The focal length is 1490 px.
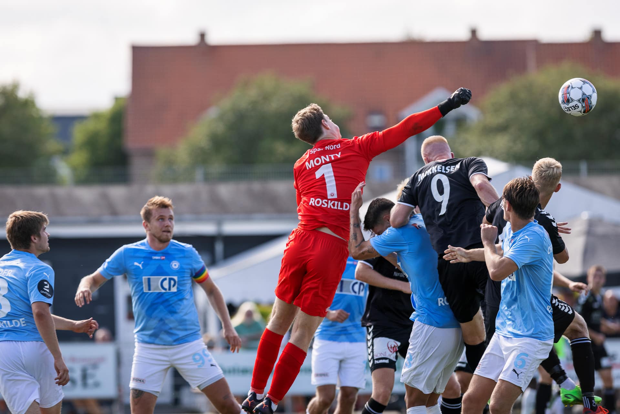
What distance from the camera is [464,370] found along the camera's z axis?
577 inches

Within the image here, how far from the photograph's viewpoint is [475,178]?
1173cm

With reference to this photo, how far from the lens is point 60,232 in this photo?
4622cm

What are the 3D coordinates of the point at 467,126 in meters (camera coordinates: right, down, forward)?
(8.36, -4.29, 79.19)

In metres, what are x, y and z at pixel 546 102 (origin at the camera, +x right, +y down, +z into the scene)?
(11.51, -5.10, 72.62)

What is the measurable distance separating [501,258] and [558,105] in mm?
60189

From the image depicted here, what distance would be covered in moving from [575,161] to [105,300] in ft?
105

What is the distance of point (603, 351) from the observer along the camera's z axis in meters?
22.4

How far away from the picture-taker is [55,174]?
56.5 meters

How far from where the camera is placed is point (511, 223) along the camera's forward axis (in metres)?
11.4

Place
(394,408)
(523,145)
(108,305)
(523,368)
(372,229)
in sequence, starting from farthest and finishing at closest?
(523,145) → (108,305) → (394,408) → (372,229) → (523,368)

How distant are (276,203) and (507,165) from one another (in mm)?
23970

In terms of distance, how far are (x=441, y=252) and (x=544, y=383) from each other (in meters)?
5.36

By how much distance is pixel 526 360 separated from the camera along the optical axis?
11.1m

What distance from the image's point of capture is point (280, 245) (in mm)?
34281

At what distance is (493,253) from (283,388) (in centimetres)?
200

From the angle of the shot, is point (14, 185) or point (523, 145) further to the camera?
point (523, 145)

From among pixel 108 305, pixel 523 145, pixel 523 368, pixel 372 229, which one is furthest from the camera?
pixel 523 145

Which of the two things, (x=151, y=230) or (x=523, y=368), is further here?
(x=151, y=230)

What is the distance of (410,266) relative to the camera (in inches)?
493

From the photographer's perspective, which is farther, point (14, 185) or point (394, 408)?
point (14, 185)

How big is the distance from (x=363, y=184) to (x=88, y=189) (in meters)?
38.9

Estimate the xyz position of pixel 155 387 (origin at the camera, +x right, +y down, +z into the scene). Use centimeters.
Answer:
(-148, 172, 1425)
